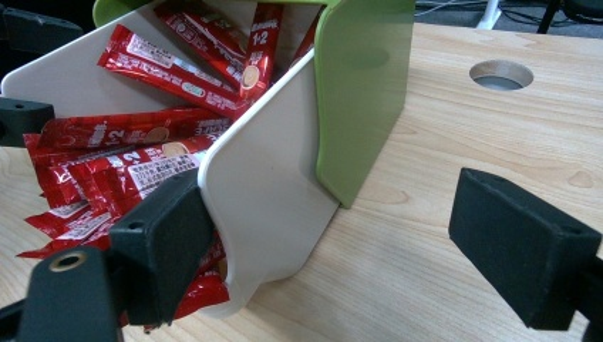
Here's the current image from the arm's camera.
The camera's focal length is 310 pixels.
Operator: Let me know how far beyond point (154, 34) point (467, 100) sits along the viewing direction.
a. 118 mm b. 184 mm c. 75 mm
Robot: c
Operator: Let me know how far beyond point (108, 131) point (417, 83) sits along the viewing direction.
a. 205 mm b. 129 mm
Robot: b
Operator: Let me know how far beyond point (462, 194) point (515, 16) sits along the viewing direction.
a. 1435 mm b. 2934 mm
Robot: a
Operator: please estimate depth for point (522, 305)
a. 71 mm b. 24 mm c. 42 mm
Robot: a
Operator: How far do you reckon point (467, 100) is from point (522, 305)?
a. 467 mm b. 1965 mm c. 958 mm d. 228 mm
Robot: d
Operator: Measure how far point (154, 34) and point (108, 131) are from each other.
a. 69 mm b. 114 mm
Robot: a
